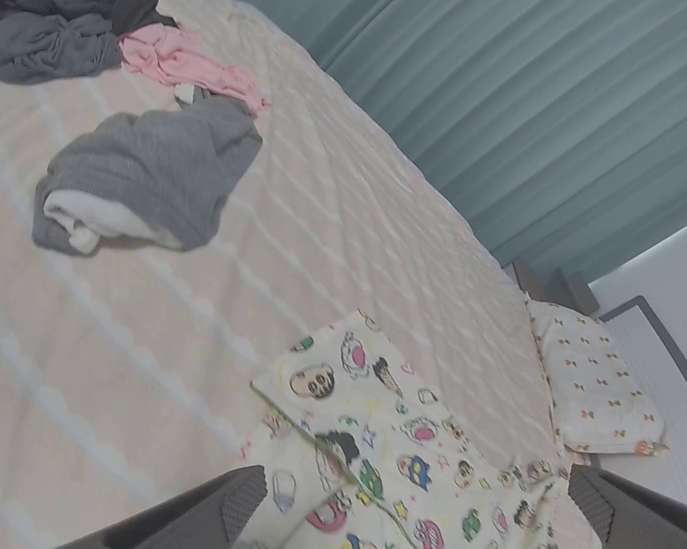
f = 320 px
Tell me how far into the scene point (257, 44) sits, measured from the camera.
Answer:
approx. 82.6 centimetres
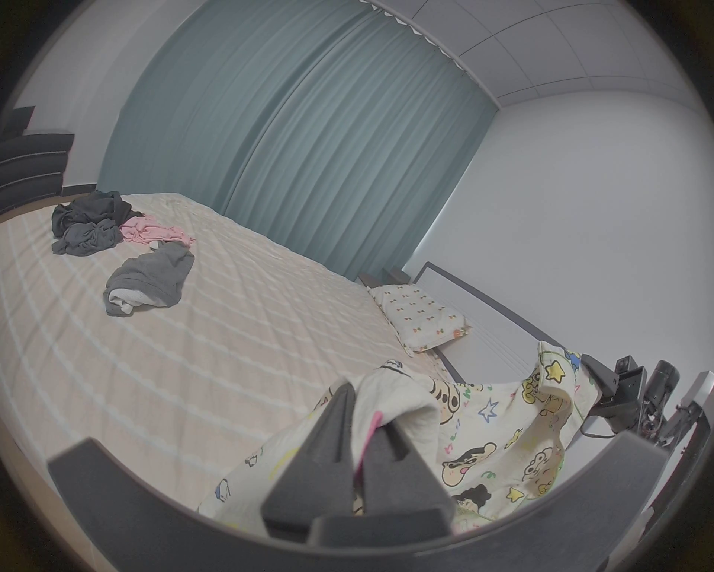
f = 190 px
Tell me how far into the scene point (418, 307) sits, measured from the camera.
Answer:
approx. 115.7 centimetres
